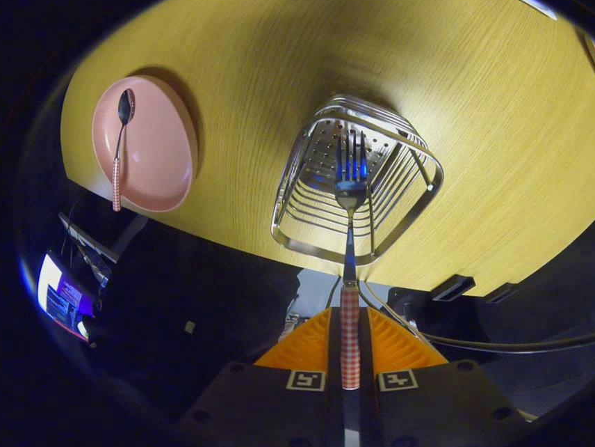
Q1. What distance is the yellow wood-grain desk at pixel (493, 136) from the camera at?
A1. Approximately 13.5 centimetres.

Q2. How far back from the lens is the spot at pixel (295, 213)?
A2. Approximately 26.9 centimetres.

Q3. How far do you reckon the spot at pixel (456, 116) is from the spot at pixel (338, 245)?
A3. Approximately 22.1 centimetres.

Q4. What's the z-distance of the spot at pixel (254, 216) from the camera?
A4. Approximately 28.6 centimetres.

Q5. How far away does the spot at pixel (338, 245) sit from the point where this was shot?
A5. Approximately 29.1 centimetres.

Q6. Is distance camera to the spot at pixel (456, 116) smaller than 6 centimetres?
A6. Nope.

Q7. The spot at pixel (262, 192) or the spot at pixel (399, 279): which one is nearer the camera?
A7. The spot at pixel (262, 192).

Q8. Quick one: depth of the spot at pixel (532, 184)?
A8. Approximately 15.0 centimetres.

